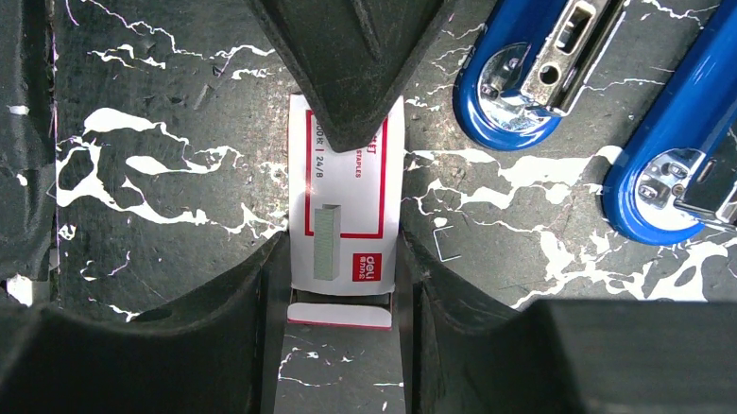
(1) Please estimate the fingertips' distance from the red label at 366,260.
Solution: 1.3 cm
